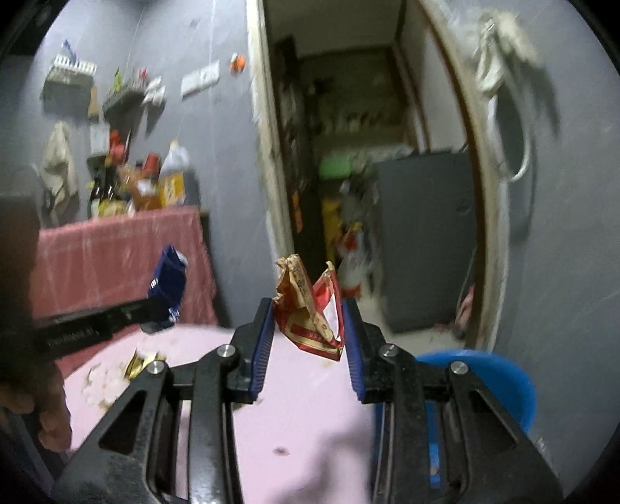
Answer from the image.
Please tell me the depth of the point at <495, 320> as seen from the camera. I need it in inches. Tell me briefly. Around 24 inches.
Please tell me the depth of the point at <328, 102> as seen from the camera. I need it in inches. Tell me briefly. Around 70 inches.
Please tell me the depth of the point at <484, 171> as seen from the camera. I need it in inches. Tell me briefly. Around 23 inches.
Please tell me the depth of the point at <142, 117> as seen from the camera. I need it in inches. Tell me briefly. Around 29 inches.
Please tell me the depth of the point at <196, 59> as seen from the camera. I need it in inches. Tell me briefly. Around 26 inches.
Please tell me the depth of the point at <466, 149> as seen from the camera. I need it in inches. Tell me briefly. Around 35 inches.
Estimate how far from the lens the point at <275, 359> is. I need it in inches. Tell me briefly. Depth: 12 inches.
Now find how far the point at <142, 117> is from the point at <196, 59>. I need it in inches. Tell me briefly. The distance is about 14 inches.
